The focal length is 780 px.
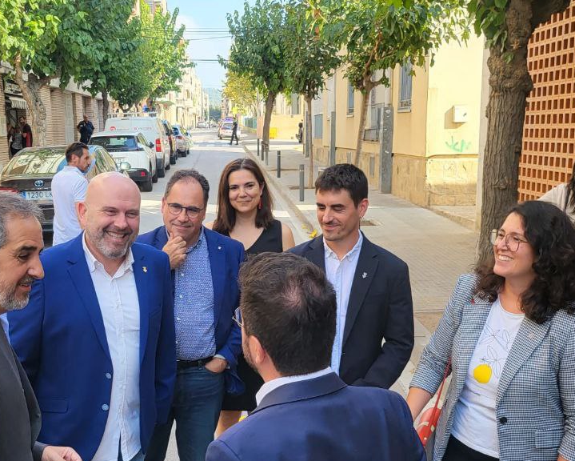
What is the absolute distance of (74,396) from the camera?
2.68 m

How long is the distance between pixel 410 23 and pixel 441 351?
10.2 metres

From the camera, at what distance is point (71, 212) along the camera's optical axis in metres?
7.69

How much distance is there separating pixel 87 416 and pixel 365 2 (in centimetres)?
1255

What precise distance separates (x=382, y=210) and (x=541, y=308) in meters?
14.7

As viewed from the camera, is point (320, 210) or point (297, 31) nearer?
point (320, 210)

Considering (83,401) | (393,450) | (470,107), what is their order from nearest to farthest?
(393,450), (83,401), (470,107)

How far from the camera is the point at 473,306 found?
287 cm

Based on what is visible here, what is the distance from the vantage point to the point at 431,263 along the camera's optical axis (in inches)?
442

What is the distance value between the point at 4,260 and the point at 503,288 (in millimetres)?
1712

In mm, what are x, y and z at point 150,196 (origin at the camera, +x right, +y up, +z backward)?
(-3787, 937, -21511)

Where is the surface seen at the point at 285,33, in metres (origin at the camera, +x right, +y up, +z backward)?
(-0.08, 5.44, -22.16)

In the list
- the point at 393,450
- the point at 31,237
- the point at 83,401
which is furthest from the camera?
the point at 83,401

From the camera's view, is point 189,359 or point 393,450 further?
point 189,359

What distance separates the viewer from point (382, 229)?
1448cm

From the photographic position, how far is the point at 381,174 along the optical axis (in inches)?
841

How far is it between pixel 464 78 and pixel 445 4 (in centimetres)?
530

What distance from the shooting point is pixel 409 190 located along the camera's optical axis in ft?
62.0

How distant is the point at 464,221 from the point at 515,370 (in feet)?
41.1

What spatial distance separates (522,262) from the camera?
2.66m

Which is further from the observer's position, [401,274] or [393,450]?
[401,274]

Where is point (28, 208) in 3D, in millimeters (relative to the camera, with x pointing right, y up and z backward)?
(-719, 62, -2129)

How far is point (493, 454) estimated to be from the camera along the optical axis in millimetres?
2746
